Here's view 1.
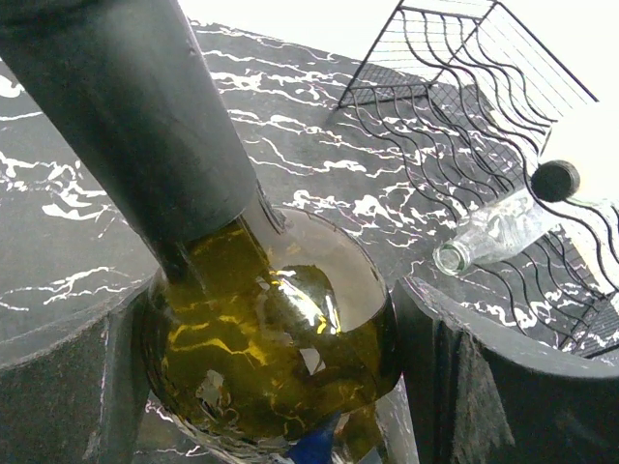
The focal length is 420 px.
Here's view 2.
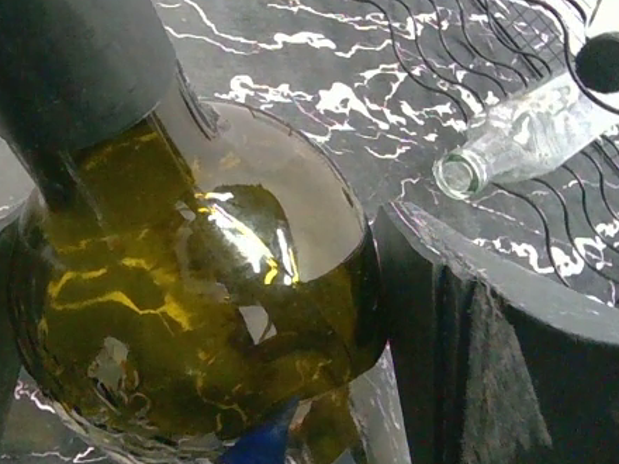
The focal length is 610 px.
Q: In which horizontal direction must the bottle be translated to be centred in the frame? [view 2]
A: Left.
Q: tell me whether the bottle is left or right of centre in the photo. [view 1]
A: Right.
